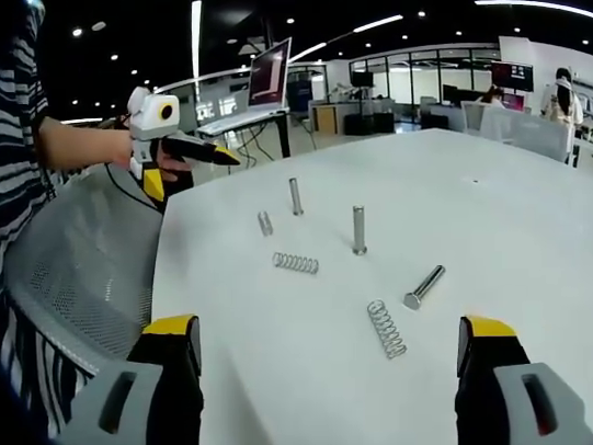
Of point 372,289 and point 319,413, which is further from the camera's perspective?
point 372,289

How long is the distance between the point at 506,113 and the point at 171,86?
19.944 ft

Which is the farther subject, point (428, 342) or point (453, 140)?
point (453, 140)

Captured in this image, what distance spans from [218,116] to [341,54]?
11.427 ft

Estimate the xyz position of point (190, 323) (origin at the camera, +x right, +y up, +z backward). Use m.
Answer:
(-0.050, -0.046, -0.093)

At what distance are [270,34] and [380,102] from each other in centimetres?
490.1

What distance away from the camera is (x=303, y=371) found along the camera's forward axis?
0.15 meters

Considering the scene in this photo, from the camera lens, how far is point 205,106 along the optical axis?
471.2 centimetres

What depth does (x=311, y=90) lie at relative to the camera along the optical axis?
5.21 metres

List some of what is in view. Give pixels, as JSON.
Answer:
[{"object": "grey mesh chair", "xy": [72, 278]}]

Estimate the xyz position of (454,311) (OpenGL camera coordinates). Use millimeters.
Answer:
(134, -79, -157)

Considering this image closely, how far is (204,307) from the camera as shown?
0.22 metres

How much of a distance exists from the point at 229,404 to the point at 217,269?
0.17 m

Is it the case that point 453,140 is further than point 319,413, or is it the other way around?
point 453,140

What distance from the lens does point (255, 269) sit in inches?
10.41

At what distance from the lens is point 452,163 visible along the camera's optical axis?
0.47m

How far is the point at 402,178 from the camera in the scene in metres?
0.43

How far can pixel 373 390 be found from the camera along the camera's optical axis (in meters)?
0.12
